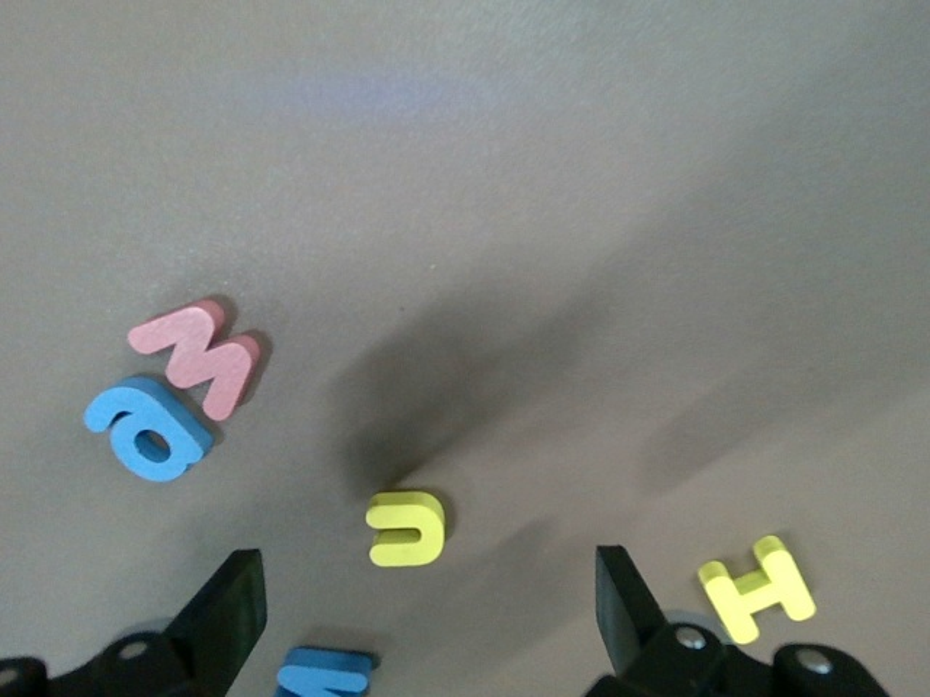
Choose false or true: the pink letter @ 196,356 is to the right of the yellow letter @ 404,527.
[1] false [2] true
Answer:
1
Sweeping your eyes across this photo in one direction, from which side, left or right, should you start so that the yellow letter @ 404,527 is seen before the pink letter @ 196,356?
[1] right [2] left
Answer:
1
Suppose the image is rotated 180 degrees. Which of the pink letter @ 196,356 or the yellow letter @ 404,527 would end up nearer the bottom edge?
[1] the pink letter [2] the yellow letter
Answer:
1
